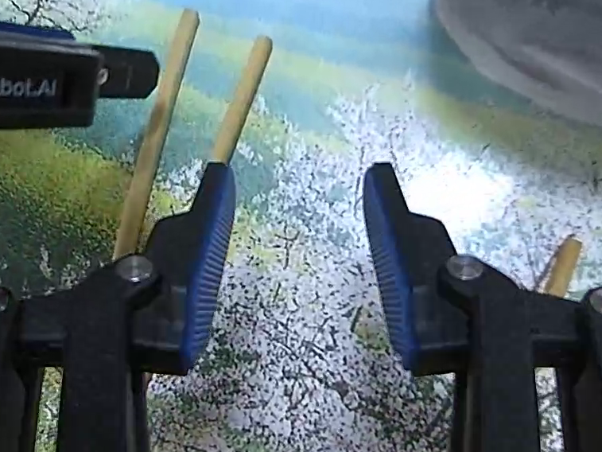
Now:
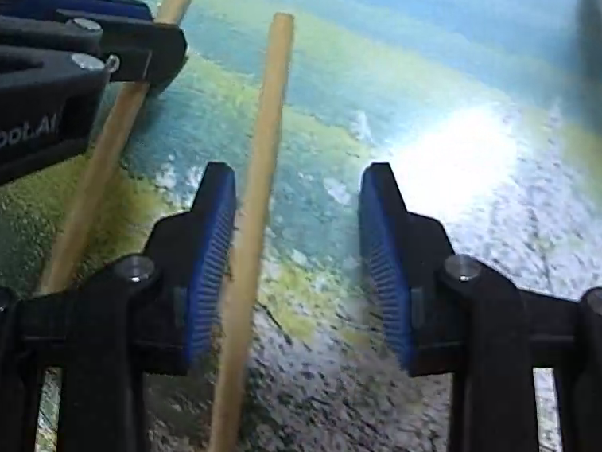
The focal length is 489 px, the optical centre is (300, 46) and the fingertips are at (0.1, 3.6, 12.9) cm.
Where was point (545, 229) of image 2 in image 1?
[404, 164]
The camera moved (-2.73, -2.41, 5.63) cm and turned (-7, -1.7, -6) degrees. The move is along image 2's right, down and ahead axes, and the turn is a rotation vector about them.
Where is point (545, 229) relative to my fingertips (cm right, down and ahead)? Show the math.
In image 1: (404, 164)
Lens distortion: too large to triangulate
Depth ≈ 11.3 cm
Right of the camera ≈ 6.6 cm
Down from the camera ≈ 4.9 cm
From the fingertips = (right, down, depth) - fingertips = (6.6, 4.9, 11.3) - (0.1, 3.6, 12.9) = (6.5, 1.3, -1.6) cm
Between the fingers? no
